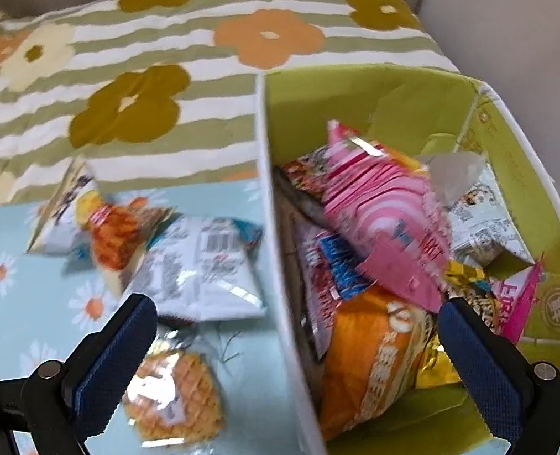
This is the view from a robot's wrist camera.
Query: From the silver-white packet at pixel (199, 273), how far is the orange snack bag at pixel (116, 235)?
Result: 9.1 centimetres
Query: In three-dimensional space, how far apart are the flowered striped bedspread at pixel (122, 47) and the waffle packet at pixel (174, 390)?
Result: 88.8 centimetres
Query: distance the point at (521, 242) and the point at (312, 363)
Result: 22.3 centimetres
